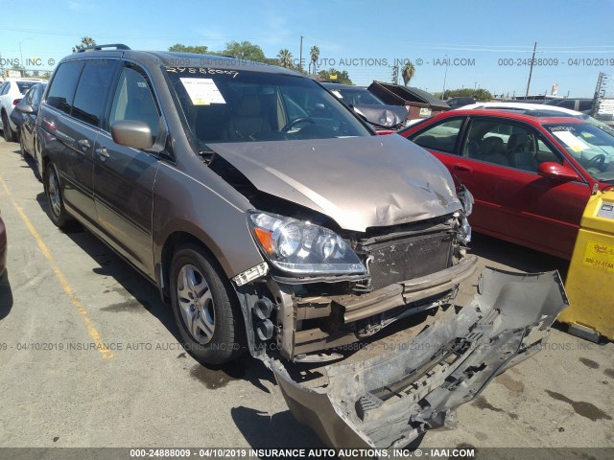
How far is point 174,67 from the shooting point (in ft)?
11.3

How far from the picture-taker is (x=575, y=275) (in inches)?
148

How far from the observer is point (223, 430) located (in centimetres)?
255

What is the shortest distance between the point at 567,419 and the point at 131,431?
2.53 m

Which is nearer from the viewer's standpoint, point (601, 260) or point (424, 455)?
point (424, 455)

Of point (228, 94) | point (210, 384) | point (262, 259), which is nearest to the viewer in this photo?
point (262, 259)

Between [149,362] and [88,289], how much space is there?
1.38m

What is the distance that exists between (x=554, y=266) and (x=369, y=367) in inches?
142

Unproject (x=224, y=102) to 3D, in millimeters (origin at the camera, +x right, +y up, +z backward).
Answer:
(-598, 934, -3391)

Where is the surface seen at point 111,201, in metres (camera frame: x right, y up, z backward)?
(-1.56, 0.23, -3.71)

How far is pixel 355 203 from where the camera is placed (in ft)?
8.59

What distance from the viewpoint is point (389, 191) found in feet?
9.22

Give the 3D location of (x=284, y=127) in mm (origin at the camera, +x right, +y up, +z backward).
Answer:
(-175, 794, -3613)

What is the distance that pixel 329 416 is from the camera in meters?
1.99

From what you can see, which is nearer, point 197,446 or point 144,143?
point 197,446

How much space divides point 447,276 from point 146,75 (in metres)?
2.59

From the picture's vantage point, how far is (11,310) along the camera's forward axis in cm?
373

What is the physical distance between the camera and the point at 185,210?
2814 mm

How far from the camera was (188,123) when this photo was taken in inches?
122

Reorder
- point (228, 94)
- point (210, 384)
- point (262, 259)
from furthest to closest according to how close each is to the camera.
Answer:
point (228, 94), point (210, 384), point (262, 259)

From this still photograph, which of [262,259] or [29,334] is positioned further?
[29,334]

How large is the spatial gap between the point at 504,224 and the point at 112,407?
4188 millimetres

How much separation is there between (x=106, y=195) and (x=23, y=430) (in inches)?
73.8
